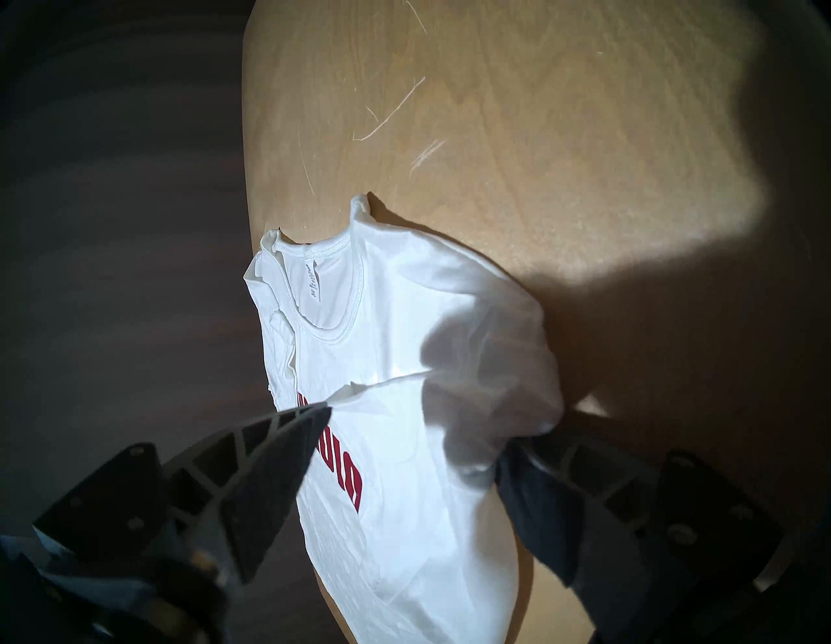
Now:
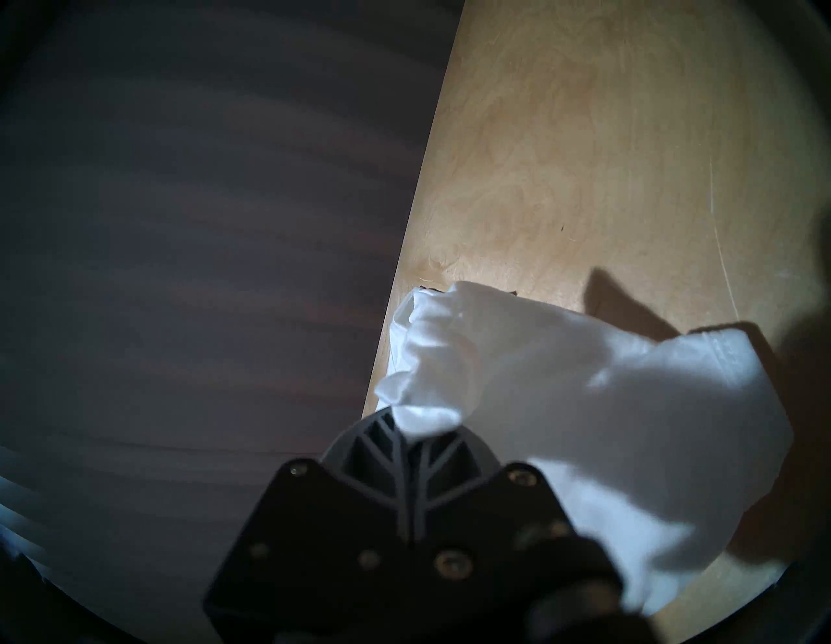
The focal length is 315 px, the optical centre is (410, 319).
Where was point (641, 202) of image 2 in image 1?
[288, 155]
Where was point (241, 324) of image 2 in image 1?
[173, 352]
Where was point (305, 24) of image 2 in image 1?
[153, 87]
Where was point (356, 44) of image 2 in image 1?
[198, 89]
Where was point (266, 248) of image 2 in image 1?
[173, 280]
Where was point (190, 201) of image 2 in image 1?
[100, 260]
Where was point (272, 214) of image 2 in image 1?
[169, 249]
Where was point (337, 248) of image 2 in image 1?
[234, 261]
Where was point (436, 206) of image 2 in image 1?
[252, 197]
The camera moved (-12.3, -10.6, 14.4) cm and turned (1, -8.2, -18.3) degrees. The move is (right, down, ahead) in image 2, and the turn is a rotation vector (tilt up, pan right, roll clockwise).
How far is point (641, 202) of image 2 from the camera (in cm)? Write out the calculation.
Same point in image 1: (288, 155)
Lens distortion: too large to triangulate
Depth ≈ 12.8 cm
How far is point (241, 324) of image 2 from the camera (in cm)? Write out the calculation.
Same point in image 1: (173, 352)
Lens distortion: too large to triangulate
Depth ≈ 81.6 cm
